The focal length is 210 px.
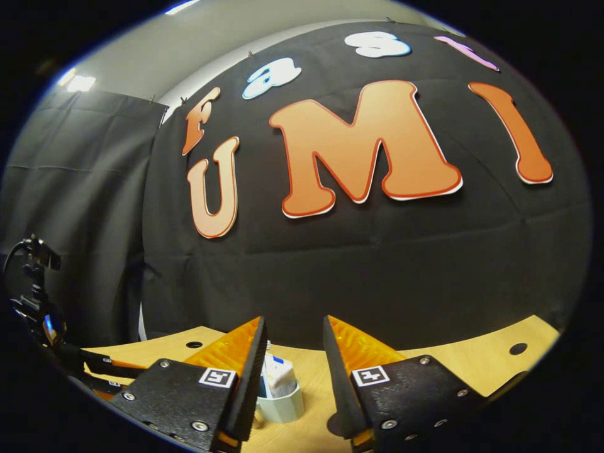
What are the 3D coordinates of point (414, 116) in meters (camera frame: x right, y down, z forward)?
(0.221, -0.242, 0.286)

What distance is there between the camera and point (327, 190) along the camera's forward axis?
0.386 m

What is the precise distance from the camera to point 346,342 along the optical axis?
99 mm

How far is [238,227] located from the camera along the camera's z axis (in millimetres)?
506

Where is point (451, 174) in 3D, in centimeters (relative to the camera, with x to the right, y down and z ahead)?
(25.9, -10.3, 26.6)

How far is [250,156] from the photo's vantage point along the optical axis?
1.604ft

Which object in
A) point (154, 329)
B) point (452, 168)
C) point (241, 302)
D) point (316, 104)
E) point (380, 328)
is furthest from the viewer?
point (154, 329)

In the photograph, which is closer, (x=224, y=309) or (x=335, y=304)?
(x=335, y=304)

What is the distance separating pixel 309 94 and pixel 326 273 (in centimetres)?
48.6

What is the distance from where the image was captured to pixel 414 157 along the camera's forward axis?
0.297 metres

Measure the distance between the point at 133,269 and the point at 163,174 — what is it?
0.502 m

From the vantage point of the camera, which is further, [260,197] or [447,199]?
[260,197]

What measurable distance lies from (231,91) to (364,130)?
0.596 metres

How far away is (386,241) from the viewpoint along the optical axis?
33.5cm

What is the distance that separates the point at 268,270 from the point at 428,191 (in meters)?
0.387

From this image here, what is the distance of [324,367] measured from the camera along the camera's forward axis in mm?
333

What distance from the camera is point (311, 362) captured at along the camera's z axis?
0.361 m

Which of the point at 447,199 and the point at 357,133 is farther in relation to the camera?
the point at 357,133

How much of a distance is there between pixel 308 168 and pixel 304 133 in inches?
3.83

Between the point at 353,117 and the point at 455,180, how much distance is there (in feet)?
0.790

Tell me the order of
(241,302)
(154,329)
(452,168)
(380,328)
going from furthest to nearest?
1. (154,329)
2. (241,302)
3. (380,328)
4. (452,168)

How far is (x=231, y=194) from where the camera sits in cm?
51.9

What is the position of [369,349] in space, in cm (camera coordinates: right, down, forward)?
(3.8, 7.7, 8.8)
